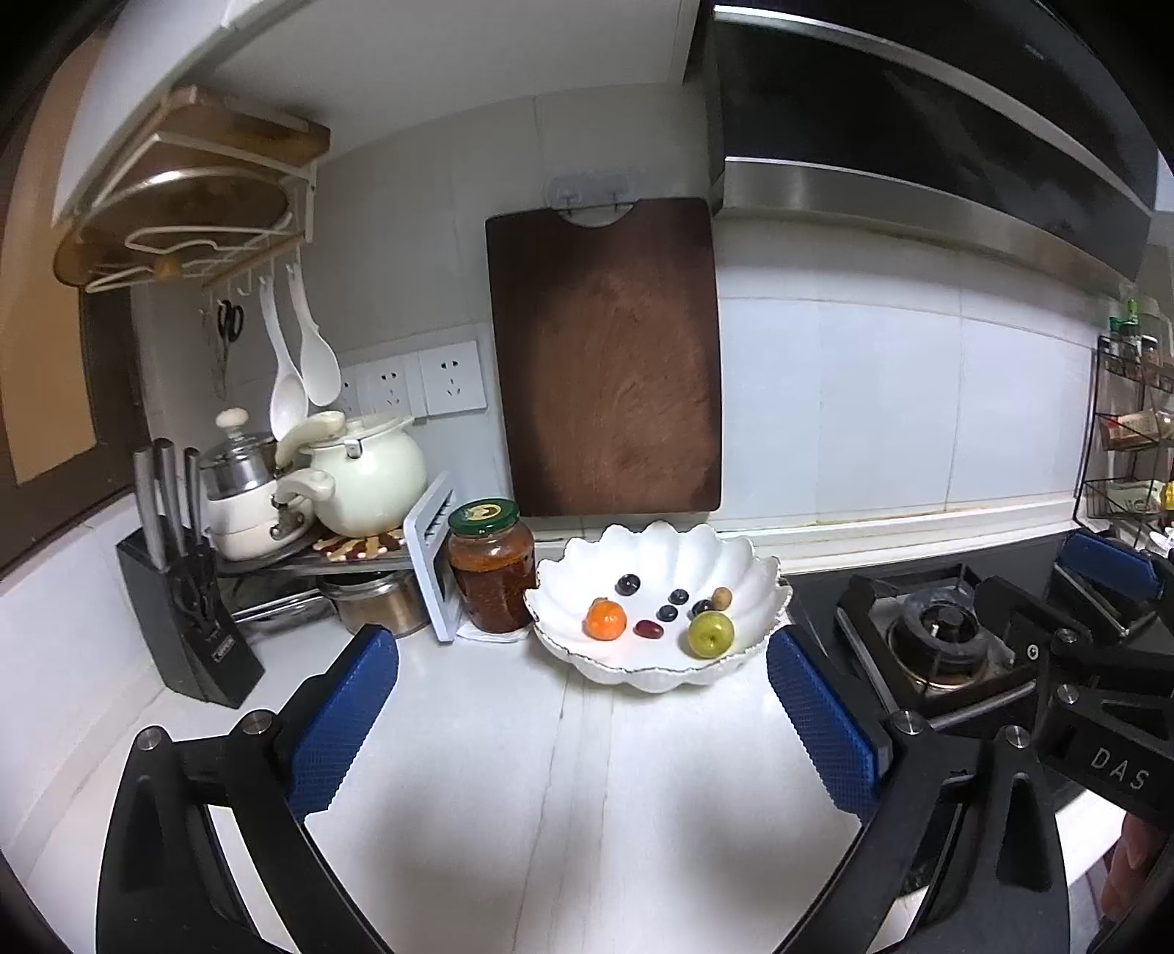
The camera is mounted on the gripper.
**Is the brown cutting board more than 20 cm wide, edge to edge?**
Yes

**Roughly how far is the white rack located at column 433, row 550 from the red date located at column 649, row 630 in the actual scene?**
About 25.6 cm

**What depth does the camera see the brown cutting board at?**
About 51.6 cm

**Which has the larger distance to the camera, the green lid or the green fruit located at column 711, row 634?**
The green lid

